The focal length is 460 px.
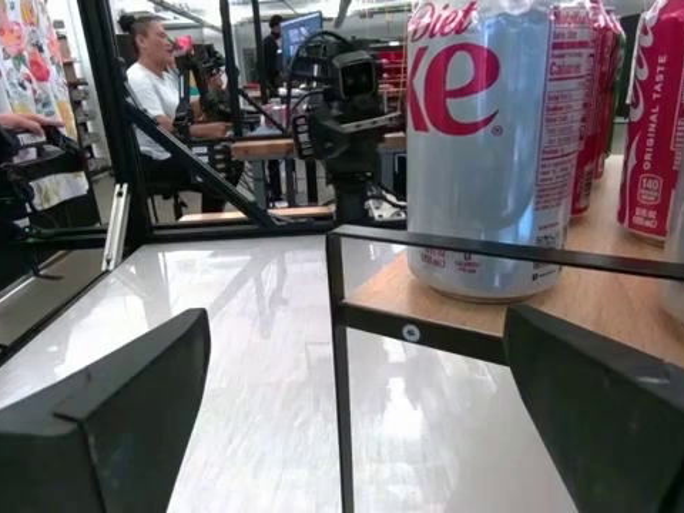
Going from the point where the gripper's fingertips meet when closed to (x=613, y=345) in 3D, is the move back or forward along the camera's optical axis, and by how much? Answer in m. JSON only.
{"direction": "back", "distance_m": 0.026}

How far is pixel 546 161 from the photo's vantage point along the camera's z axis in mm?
165

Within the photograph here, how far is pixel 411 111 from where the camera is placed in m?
0.18

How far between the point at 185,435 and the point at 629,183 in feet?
0.83

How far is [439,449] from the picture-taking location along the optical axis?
32.5 cm

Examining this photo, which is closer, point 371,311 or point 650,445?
point 650,445

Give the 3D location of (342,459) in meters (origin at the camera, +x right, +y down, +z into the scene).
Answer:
(0.000, 0.106, 0.240)

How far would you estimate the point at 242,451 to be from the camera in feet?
1.10

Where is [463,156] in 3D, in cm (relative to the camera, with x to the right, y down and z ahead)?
(4.4, -3.6, 16.8)

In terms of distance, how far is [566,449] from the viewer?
87 millimetres

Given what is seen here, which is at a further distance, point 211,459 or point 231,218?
point 231,218

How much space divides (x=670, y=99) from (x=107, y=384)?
258 millimetres

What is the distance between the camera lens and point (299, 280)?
0.63 metres

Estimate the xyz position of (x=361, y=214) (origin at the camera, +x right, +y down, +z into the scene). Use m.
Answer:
(0.031, -0.070, 0.776)

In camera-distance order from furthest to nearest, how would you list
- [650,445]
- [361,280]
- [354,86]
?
1. [354,86]
2. [361,280]
3. [650,445]

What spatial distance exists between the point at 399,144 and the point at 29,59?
388.1cm

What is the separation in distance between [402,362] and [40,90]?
414.4cm

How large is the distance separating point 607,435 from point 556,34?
0.13m

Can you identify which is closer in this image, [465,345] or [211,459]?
[465,345]

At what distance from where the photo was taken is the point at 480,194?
0.557 ft

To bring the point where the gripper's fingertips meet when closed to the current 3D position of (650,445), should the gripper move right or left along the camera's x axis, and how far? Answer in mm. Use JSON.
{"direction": "right", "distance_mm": 39}

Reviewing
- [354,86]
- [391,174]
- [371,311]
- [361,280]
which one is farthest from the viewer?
[391,174]

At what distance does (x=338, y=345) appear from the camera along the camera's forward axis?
0.21 m

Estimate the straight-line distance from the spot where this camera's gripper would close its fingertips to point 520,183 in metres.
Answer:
0.09

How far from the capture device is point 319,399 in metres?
0.39

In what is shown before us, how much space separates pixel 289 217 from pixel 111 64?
0.39 metres

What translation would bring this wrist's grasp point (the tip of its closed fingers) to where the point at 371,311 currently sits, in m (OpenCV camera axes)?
(0.007, 0.004, 0.089)
